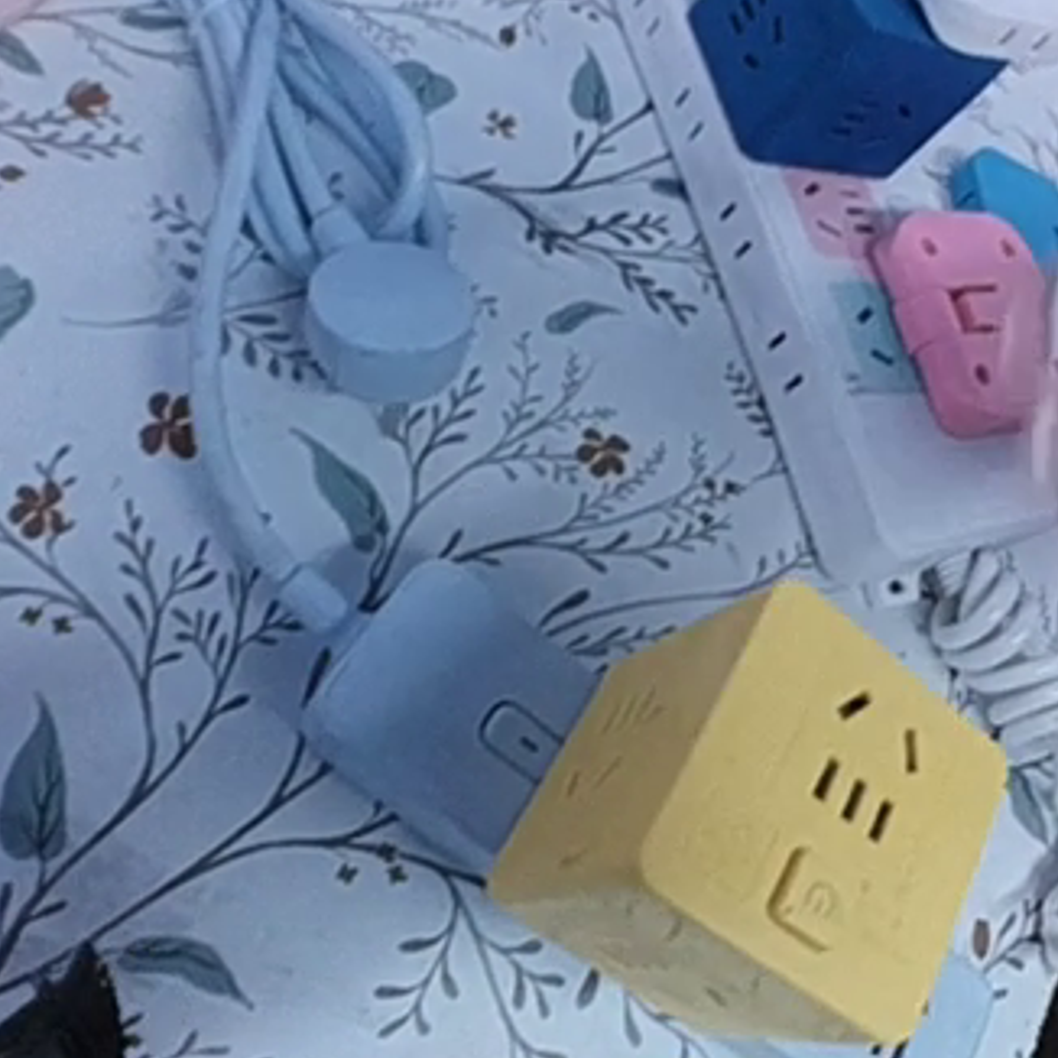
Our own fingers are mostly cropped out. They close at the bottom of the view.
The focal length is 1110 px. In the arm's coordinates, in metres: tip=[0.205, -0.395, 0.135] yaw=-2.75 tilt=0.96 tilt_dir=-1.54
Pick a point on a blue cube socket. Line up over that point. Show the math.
Blue cube socket: pixel (832, 69)
Where the gripper would land: (291, 999)
Gap right in the picture ≈ 0.097 m
Gap up in the picture ≈ 0.216 m
Picture right, in the arm's axes = (cos(yaw), sin(yaw)) = (cos(-2.75), sin(-2.75)) = (-0.924, -0.382)
Picture up, in the arm's axes = (-sin(yaw), cos(yaw)) = (0.382, -0.924)
Move = gap right × picture right + gap up × picture up = 0.097 × (-0.924, -0.382) + 0.216 × (0.382, -0.924) = (-0.007, -0.237) m
Target = tip + move = (0.205, -0.395) + (-0.007, -0.237) = (0.198, -0.632) m
Length of the move = √((-0.007)² + (-0.237)²) = 0.237 m
Lined up to begin with (within 0.02 m)? 0.237 ≥ 0.02, so no
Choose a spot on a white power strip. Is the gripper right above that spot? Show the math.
White power strip: pixel (897, 494)
Where the gripper would land: (291, 999)
Gap right in the picture ≈ 0.136 m
Gap up in the picture ≈ 0.121 m
Picture right, in the arm's axes = (cos(yaw), sin(yaw)) = (cos(-2.75), sin(-2.75)) = (-0.924, -0.382)
Picture up, in the arm's axes = (-sin(yaw), cos(yaw)) = (0.382, -0.924)
Move = gap right × picture right + gap up × picture up = 0.136 × (-0.924, -0.382) + 0.121 × (0.382, -0.924) = (-0.079, -0.164) m
Target = tip + move = (0.205, -0.395) + (-0.079, -0.164) = (0.126, -0.559) m
Length of the move = √((-0.079)² + (-0.164)²) = 0.182 m
Lined up (within 0.02 m)? 0.182 ≥ 0.02, so no
